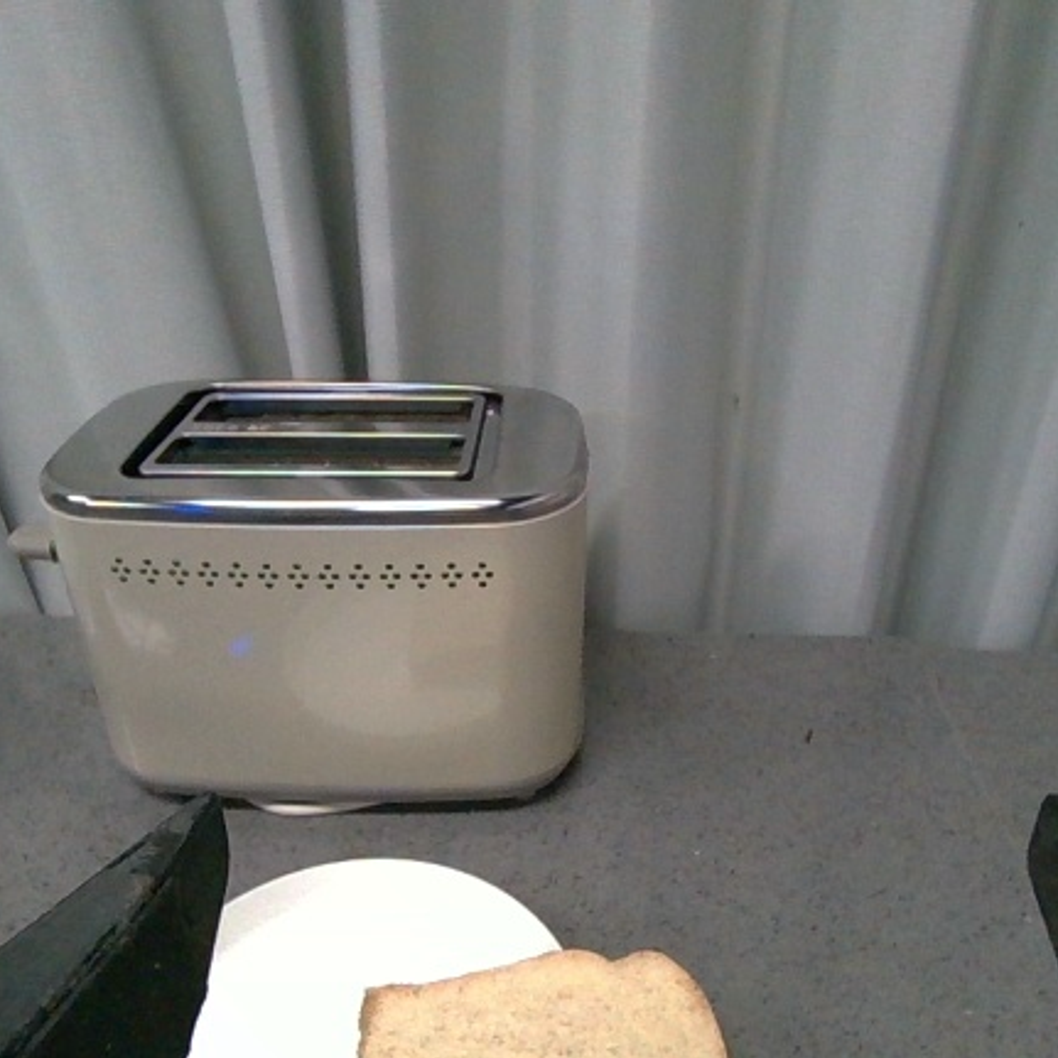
Planning a pinch grasp on the toaster: how wide is it? 0.239 m
I'd like the distance from the camera to the toaster. 0.435 m
